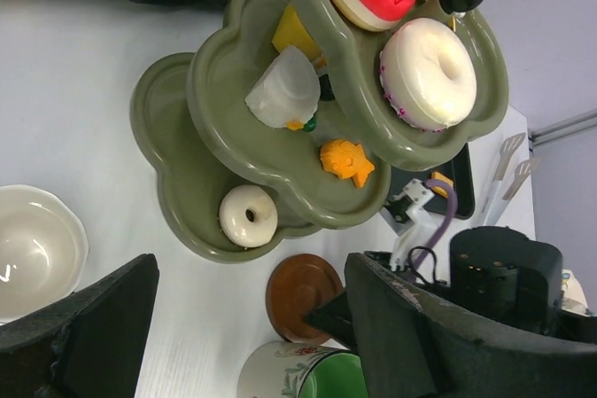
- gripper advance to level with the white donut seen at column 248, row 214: 19.1 cm.
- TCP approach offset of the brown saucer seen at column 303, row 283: 14.8 cm.
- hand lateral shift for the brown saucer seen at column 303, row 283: Right: 6.0 cm.
